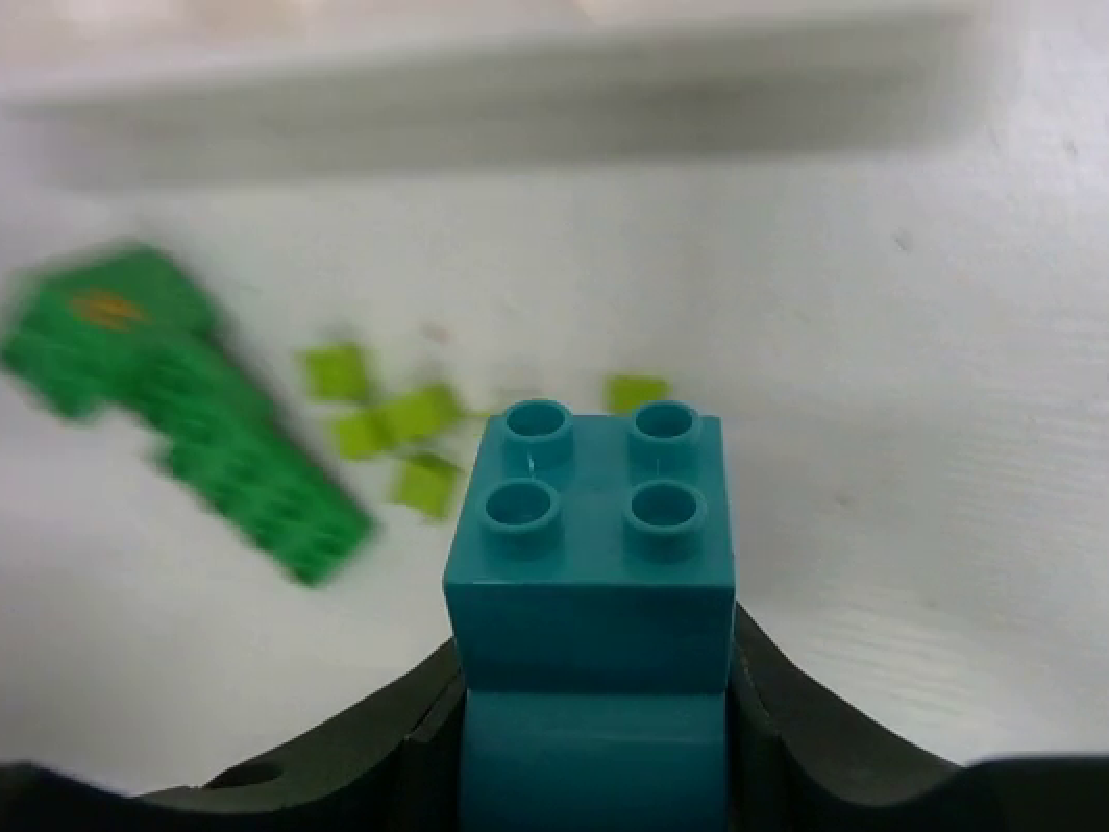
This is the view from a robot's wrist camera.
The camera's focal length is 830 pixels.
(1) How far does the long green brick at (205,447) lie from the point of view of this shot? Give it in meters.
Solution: approximately 0.237 m
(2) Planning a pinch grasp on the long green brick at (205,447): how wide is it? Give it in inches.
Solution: approximately 1.2 in
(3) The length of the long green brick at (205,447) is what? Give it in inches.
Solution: approximately 2.0 in
